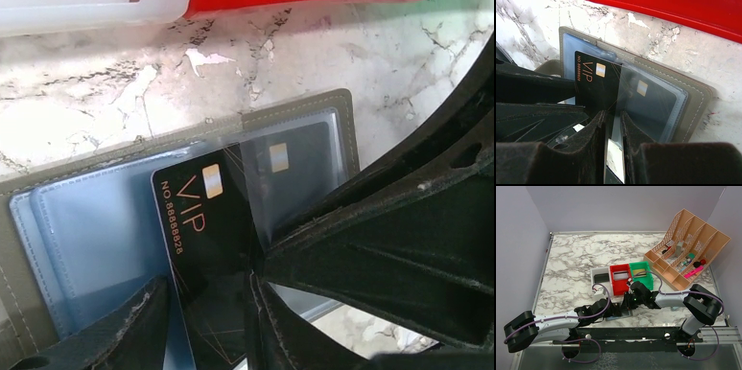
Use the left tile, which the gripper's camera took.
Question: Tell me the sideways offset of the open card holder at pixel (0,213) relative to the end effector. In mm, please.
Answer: Around 62 millimeters left.

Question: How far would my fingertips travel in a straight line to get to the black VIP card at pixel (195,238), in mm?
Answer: 17 millimeters from the fingertips.

